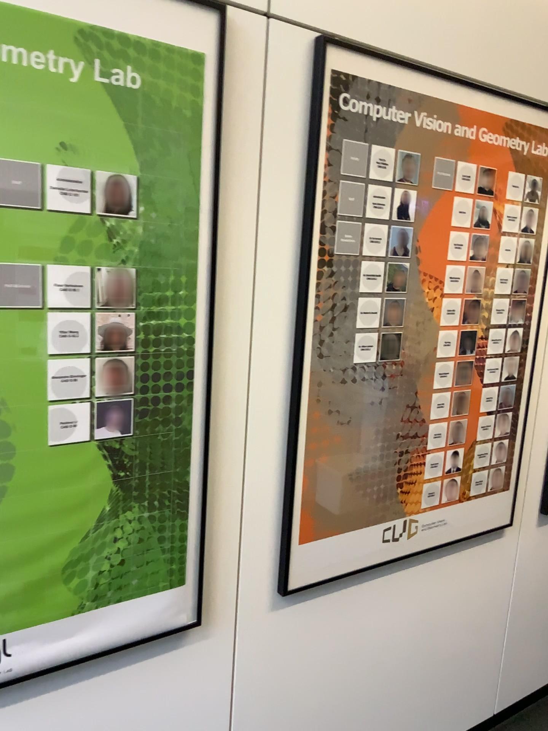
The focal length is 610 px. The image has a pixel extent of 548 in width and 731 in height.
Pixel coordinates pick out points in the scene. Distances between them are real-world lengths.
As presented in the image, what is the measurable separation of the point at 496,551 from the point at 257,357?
122 cm

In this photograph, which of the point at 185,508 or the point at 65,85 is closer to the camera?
the point at 65,85

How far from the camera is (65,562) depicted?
1.18 meters

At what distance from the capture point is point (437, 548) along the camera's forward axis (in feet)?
6.04

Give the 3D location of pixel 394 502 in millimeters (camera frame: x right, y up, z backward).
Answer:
(336, -403, -1686)

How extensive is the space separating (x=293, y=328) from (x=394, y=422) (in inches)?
17.1

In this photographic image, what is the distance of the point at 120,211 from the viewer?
1.12 m

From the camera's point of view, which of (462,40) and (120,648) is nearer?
(120,648)

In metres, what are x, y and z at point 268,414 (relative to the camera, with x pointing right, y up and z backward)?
(-0.01, -0.13, -1.41)

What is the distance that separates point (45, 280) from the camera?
3.49ft

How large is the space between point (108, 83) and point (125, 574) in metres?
0.95

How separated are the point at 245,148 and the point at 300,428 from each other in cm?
65

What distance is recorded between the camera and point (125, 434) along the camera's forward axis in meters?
1.20

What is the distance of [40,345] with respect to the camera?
1.08m

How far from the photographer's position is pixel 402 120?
1445mm

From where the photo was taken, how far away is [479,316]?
174 cm

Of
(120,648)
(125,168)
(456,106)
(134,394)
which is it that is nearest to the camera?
(125,168)

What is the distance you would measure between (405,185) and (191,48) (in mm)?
618

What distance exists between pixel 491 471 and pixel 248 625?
911 mm

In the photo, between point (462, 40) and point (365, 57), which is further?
point (462, 40)

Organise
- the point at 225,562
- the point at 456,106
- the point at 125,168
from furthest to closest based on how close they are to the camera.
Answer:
the point at 456,106, the point at 225,562, the point at 125,168

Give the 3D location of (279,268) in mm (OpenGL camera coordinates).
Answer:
(15, 199, -1357)

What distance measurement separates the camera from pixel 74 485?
1.16 meters
